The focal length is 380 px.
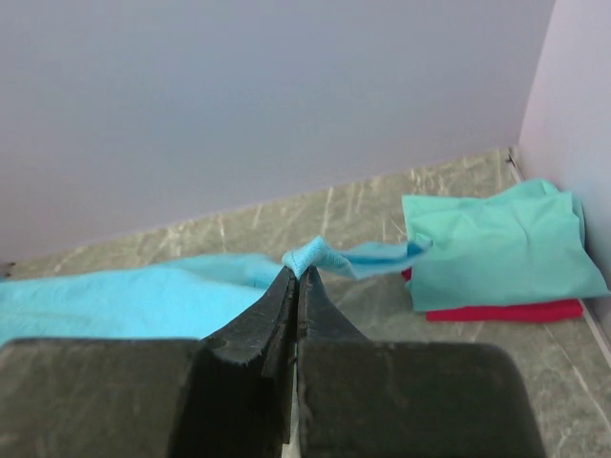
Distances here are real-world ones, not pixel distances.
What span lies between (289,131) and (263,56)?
139mm

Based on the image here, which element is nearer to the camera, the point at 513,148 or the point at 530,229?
the point at 530,229

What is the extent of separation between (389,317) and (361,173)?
287 mm

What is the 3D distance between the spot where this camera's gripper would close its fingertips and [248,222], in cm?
62.7

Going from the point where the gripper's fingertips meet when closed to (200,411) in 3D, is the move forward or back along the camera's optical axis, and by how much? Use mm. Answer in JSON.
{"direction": "back", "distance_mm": 114}

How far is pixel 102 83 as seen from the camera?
1.751 feet

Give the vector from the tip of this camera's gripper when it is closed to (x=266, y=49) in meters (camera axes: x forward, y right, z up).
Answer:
(0.362, -0.058, 0.263)

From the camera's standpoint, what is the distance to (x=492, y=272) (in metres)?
0.521

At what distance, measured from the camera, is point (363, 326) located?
23.32 inches

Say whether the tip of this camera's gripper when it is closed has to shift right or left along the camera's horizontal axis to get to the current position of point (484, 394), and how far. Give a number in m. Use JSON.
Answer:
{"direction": "right", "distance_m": 0.019}

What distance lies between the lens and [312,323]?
0.087 meters

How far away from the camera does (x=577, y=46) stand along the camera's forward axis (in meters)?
0.461

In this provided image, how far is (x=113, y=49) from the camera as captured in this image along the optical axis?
1.621 ft

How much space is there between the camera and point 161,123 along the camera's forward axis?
599 mm

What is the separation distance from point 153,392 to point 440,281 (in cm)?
55.6

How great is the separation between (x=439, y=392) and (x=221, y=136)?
25.37 inches

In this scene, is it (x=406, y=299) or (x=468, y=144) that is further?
(x=468, y=144)

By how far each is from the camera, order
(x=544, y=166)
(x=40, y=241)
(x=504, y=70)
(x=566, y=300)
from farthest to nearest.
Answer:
(x=40, y=241) → (x=544, y=166) → (x=504, y=70) → (x=566, y=300)

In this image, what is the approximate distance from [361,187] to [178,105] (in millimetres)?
361

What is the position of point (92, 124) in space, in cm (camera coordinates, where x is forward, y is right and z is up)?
(59.1, -35.1, 16.3)

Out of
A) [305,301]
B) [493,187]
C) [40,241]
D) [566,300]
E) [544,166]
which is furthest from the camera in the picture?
[40,241]

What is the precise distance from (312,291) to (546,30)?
598mm

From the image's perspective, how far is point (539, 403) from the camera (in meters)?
0.479

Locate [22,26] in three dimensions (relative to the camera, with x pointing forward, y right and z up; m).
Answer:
(0.463, -0.361, 0.250)

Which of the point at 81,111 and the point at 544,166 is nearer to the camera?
the point at 81,111

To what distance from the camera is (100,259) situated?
0.818 meters

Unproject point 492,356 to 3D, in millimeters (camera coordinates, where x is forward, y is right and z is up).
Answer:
(33, 16, -11)
